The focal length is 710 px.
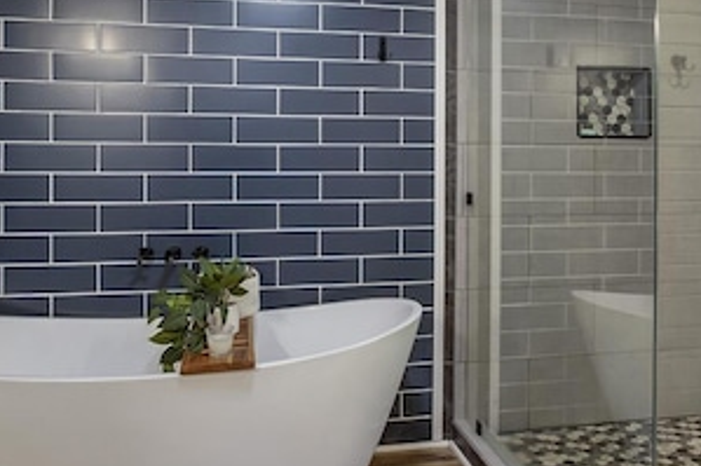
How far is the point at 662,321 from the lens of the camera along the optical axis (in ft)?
8.94

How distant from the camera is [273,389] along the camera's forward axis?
7.32 ft

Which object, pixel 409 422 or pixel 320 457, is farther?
pixel 409 422

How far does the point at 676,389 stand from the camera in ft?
8.97

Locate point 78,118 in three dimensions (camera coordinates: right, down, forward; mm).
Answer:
(-1049, -456, 2778)

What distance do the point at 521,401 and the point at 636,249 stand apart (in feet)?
2.80

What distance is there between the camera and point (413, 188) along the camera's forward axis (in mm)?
3050

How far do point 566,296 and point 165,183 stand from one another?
1.63 meters

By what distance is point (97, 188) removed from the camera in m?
2.83

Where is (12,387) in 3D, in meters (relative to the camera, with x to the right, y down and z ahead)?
(-0.93, 0.41, 2.08)

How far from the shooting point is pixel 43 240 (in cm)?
284

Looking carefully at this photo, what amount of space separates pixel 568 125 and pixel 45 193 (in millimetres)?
2024

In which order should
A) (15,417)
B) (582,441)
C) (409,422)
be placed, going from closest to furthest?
(15,417)
(582,441)
(409,422)

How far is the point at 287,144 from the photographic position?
9.60ft

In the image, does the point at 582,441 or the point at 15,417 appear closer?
the point at 15,417

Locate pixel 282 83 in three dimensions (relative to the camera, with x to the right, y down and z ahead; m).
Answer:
(-0.28, -0.62, 2.88)

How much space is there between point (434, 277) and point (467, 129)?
0.66m

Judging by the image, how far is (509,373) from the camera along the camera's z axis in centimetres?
294

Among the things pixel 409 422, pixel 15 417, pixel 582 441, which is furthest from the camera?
pixel 409 422

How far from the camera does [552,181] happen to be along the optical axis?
2.69 metres

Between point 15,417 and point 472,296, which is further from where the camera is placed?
point 472,296

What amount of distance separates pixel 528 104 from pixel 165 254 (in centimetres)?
156

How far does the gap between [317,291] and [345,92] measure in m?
0.84
